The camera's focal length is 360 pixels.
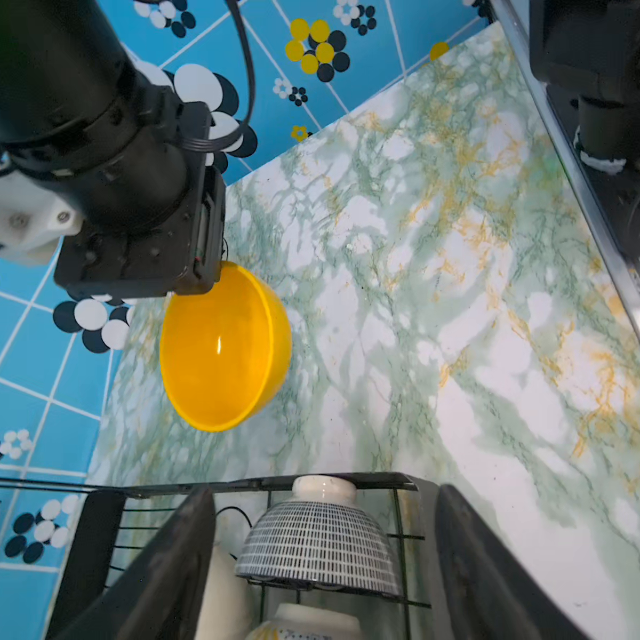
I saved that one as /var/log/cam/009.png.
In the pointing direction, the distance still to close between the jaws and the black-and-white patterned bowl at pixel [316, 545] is 6.4 cm.
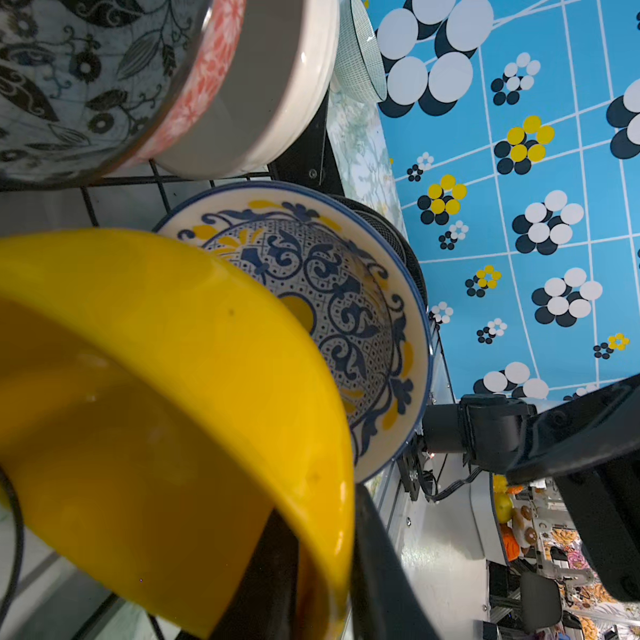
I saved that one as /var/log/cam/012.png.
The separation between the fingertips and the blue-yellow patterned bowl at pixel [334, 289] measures 9.6 cm.
